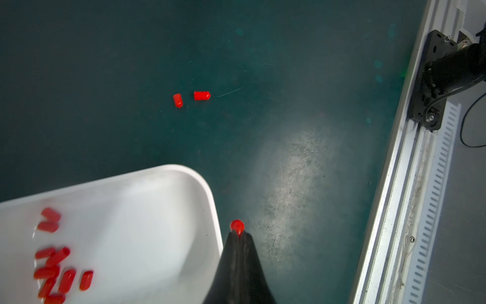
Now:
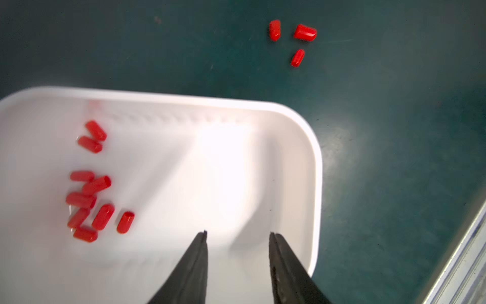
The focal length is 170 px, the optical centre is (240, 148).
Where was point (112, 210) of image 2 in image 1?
[74, 273]
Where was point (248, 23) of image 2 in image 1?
[157, 100]
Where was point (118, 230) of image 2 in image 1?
[81, 288]
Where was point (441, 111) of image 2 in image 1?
[328, 118]
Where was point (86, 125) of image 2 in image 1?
[42, 212]
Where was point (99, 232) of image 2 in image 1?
[65, 294]
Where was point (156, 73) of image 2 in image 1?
[92, 157]
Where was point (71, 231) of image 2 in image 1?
[41, 301]
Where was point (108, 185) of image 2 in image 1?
[68, 254]
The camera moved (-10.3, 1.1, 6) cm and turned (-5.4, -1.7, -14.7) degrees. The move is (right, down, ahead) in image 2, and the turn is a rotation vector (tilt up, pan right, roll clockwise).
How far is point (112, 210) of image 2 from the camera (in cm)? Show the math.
In image 1: (74, 273)
Lens distortion: small, but non-square pixels can throw off triangulation
Estimated depth ≈ 17.2 cm
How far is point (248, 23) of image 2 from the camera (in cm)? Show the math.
In image 1: (157, 100)
Lens distortion: small, but non-square pixels can throw off triangulation
Estimated depth ≈ 19.1 cm
